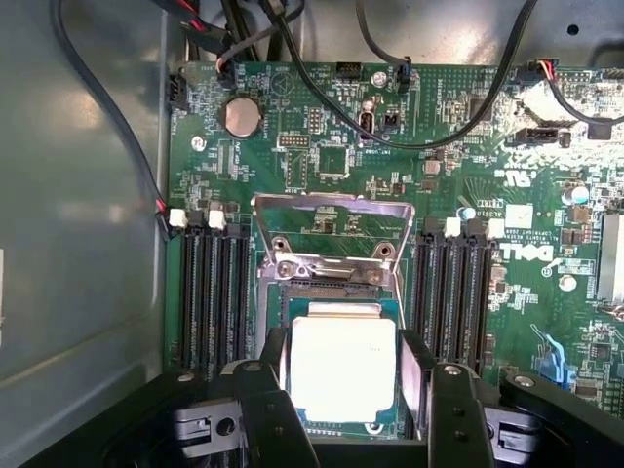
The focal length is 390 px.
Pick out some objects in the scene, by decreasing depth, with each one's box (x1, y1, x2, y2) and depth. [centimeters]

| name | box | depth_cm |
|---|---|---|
| black memory slot | [198, 230, 213, 373] | 21.1 |
| black memory slot | [191, 233, 207, 370] | 21.0 |
| black memory slot | [214, 236, 231, 374] | 20.9 |
| black memory slot | [230, 238, 250, 360] | 20.9 |
| black memory slot | [178, 233, 194, 369] | 20.9 |
| metal CPU socket bracket | [252, 193, 415, 349] | 20.2 |
| black memory slot | [473, 248, 492, 375] | 20.0 |
| green computer motherboard | [165, 62, 624, 417] | 20.0 |
| black memory slot | [452, 238, 473, 363] | 19.9 |
| black memory slot | [430, 237, 450, 359] | 19.9 |
| black memory slot | [446, 238, 468, 362] | 19.9 |
| black memory slot | [413, 239, 431, 338] | 19.8 |
| black memory slot | [466, 239, 489, 369] | 19.6 |
| black cable | [547, 79, 624, 126] | 18.2 |
| black cable | [50, 0, 165, 211] | 15.3 |
| black cable | [355, 0, 406, 66] | 15.3 |

